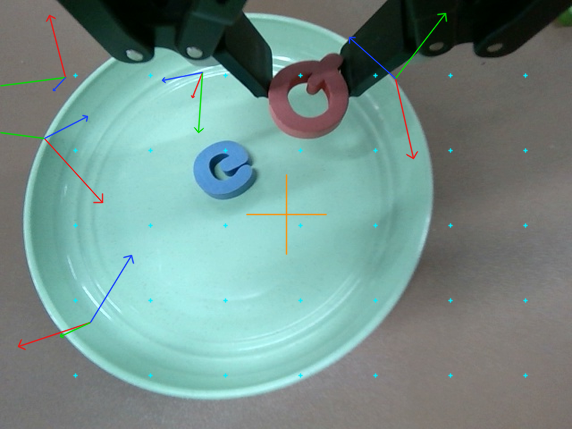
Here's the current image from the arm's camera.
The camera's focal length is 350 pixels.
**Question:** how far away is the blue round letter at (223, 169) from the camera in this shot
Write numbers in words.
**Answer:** One hundred eighty-six millimetres.

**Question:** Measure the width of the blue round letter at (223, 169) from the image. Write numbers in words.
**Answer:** Thirty millimetres.

